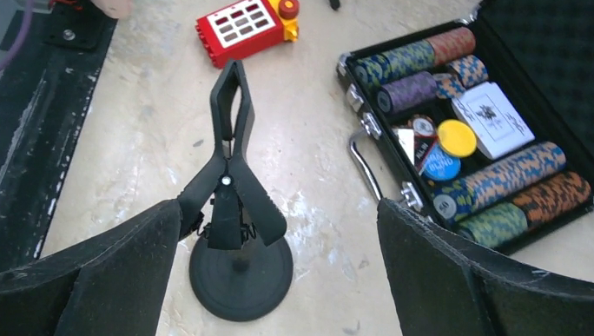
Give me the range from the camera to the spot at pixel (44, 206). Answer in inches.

15.6

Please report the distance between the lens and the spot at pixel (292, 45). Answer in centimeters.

52.3

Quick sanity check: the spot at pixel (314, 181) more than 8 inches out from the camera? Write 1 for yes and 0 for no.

1

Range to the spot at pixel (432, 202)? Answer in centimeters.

42.2

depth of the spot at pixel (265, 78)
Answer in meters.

0.497

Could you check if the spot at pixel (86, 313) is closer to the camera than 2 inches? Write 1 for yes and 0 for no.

0

